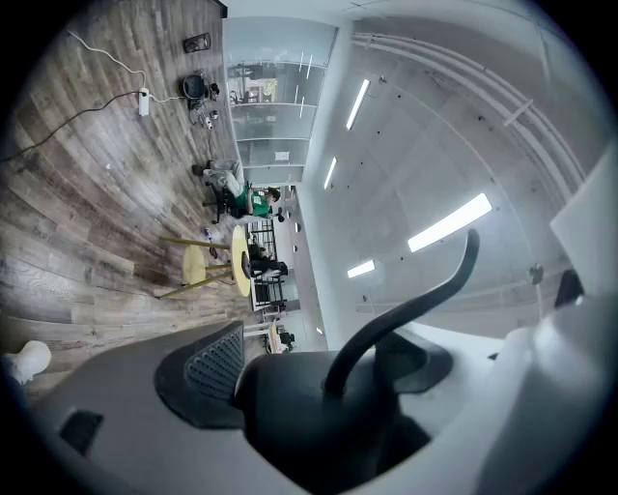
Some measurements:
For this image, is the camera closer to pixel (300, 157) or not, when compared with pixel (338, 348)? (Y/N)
N
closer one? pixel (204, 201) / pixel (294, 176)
pixel (204, 201)
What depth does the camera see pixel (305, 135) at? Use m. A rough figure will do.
4.5 metres
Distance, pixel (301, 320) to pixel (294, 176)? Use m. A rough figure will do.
6.9 metres
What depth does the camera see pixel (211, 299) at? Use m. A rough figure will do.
1.9 metres
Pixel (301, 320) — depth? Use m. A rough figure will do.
6.7 metres
